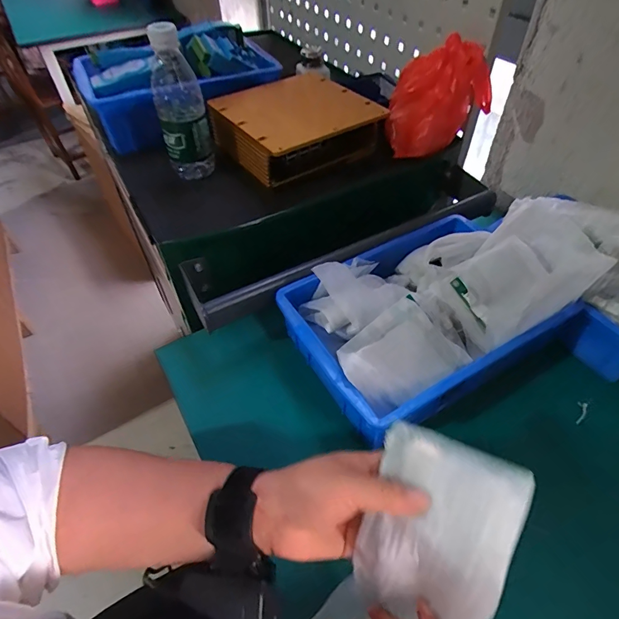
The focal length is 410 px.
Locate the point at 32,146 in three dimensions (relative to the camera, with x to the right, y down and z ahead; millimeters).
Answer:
(-1433, -844, 2135)

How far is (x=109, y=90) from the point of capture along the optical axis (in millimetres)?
561

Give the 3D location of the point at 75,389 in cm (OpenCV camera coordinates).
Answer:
(-80.5, 27.5, 141.5)

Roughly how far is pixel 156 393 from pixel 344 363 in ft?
3.928

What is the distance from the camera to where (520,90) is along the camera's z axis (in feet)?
1.947

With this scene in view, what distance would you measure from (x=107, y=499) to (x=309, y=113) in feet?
1.573

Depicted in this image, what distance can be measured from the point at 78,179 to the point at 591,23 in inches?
89.53

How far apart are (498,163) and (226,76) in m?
0.445

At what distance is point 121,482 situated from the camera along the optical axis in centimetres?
30.9

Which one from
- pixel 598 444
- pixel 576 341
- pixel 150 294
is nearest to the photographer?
pixel 598 444

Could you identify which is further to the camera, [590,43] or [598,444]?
[590,43]

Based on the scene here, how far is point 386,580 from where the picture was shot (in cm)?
29.3

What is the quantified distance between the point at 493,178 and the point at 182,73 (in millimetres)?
504

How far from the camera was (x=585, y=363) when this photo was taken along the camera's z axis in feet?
1.605

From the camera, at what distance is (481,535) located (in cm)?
25.4

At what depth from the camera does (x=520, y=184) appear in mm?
656

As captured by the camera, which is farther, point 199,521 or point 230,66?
point 230,66

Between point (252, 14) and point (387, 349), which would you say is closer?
point (387, 349)

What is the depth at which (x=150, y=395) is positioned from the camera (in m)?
1.418

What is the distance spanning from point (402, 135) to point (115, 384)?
127.2 centimetres

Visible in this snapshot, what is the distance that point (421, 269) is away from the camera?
1.572ft

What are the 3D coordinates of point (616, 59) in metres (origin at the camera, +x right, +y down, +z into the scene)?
(0.360, -0.293, 0.484)

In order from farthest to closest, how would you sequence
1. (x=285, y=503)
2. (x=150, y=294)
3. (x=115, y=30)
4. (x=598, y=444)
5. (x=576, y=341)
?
(x=150, y=294) > (x=115, y=30) > (x=576, y=341) > (x=598, y=444) > (x=285, y=503)
